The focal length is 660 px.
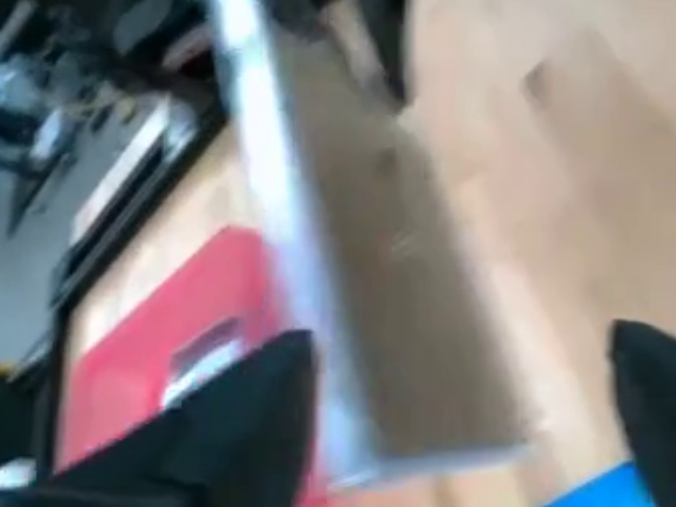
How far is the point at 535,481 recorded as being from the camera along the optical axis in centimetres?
28.3

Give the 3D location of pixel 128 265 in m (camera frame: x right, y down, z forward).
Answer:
(-0.232, 0.013, 0.753)

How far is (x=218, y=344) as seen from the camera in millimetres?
508

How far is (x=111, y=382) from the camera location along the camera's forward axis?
0.583m

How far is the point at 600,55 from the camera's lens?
0.325 m

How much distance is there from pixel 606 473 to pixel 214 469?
234 millimetres

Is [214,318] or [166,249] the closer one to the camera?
[214,318]

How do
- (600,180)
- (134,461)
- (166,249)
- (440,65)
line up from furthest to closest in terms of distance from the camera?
1. (166,249)
2. (440,65)
3. (600,180)
4. (134,461)

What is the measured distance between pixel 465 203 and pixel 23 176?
549.2 cm

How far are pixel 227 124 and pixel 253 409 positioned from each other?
2.020 ft

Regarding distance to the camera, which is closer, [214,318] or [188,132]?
[214,318]

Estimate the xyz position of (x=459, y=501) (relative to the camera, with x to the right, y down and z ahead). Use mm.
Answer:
(58, 118, 311)

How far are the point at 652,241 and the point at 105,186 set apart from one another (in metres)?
0.758

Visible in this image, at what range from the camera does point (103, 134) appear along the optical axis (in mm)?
4512

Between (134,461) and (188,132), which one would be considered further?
(188,132)

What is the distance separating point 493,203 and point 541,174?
0.033 metres

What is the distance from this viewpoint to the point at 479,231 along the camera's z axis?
35.6 cm

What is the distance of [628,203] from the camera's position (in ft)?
0.942

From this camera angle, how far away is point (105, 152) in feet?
14.197

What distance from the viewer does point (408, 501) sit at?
33.6 cm

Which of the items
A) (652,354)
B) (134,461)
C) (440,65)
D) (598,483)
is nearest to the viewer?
(134,461)

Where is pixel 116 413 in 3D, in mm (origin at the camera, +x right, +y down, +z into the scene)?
(-190, 137, 589)
